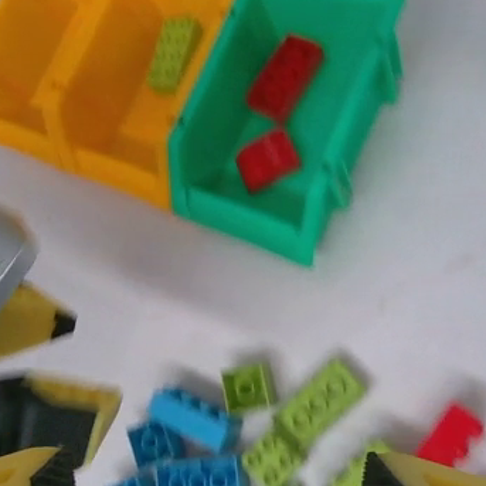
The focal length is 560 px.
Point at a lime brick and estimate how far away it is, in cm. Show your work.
Pixel: (174, 53)
Edges: (158, 92), (186, 15)
Size in pixels = √((186 − 158)² + (92 − 15)²) = 82 px
True size ≈ 7.1 cm
Distance = focal length × true size / size in pixels = 560 × 7.1 / 82 = 48.5 cm
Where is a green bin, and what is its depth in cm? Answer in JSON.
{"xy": [322, 217], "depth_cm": 36.8}
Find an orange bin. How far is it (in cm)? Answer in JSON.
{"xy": [94, 135], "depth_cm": 49.0}
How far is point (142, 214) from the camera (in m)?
0.486
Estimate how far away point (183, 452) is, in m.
0.418
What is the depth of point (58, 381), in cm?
27.2
